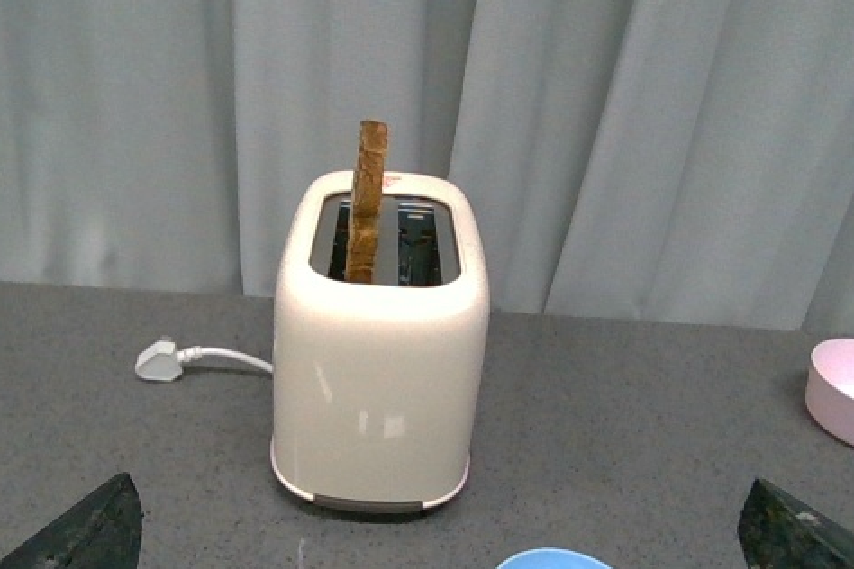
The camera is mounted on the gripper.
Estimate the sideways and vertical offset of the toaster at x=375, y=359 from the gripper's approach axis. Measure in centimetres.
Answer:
0.6 to the left / 13.1 down
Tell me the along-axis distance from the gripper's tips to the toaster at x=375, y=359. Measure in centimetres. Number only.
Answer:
27.6
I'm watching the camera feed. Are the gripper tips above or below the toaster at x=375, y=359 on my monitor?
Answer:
below
